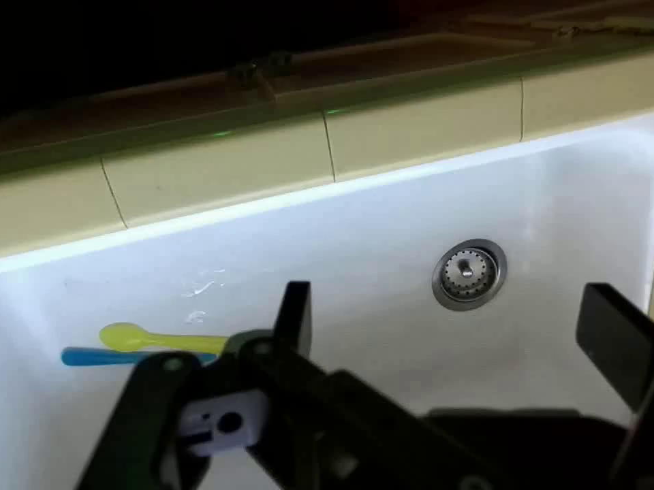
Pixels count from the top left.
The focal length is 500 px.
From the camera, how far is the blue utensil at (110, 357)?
60.4 centimeters.
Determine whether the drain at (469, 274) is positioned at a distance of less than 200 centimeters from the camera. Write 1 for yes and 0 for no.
1
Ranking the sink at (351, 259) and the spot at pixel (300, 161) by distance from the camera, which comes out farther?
The sink at (351, 259).
